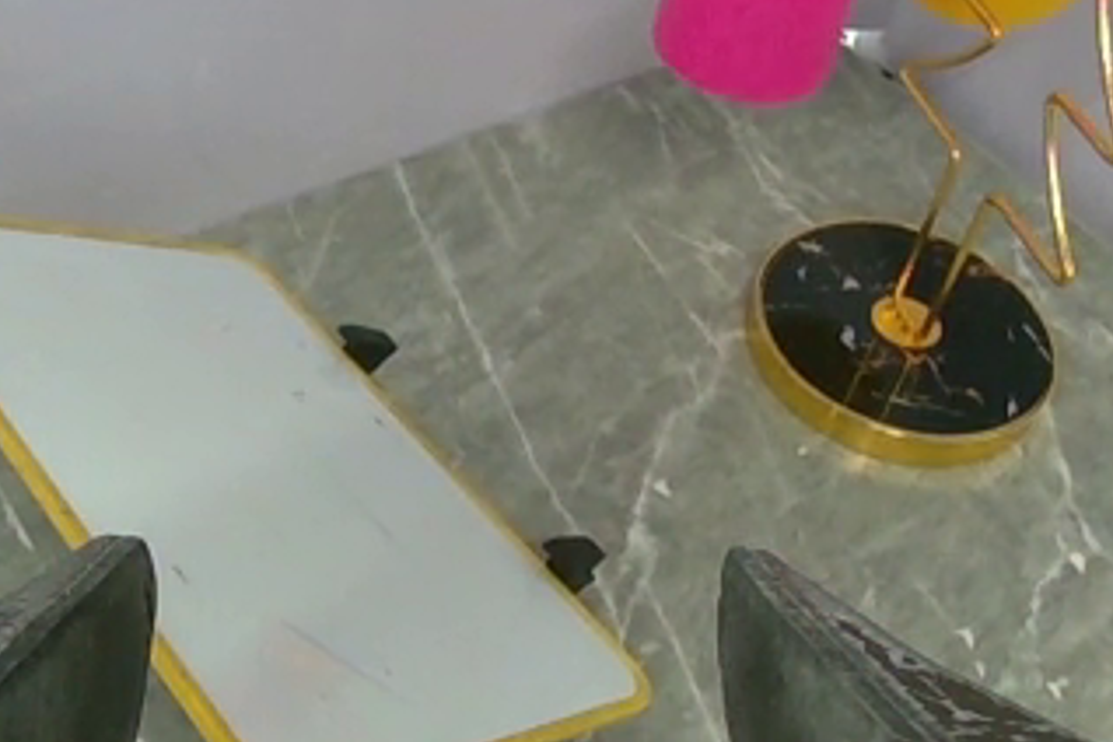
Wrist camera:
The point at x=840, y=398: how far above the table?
20 mm
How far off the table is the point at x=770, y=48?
163 mm
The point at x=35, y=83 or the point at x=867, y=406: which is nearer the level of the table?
the point at x=867, y=406
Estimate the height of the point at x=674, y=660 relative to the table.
0 mm
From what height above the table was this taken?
492 mm
